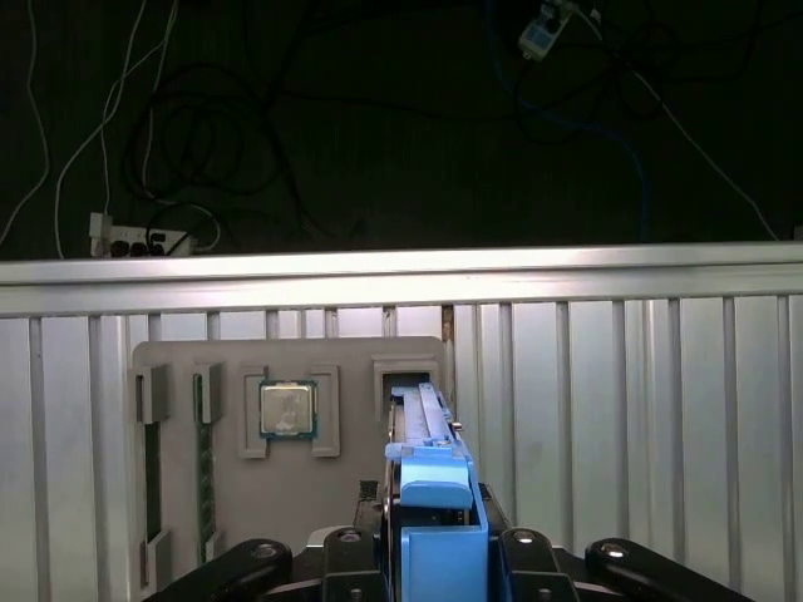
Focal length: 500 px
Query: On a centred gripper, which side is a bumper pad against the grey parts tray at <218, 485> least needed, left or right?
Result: right
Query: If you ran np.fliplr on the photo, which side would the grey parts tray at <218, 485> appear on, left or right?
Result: right
